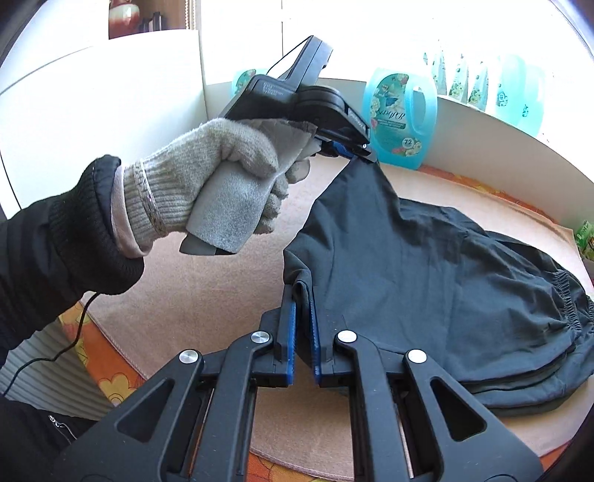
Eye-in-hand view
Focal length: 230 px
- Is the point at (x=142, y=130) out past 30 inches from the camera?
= No.
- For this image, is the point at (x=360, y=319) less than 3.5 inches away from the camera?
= No.
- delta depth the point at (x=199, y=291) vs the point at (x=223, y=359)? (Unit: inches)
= 6.2
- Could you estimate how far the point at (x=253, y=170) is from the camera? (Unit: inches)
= 6.2
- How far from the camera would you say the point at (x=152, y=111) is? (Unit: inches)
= 17.0
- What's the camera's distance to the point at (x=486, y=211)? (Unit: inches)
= 13.9
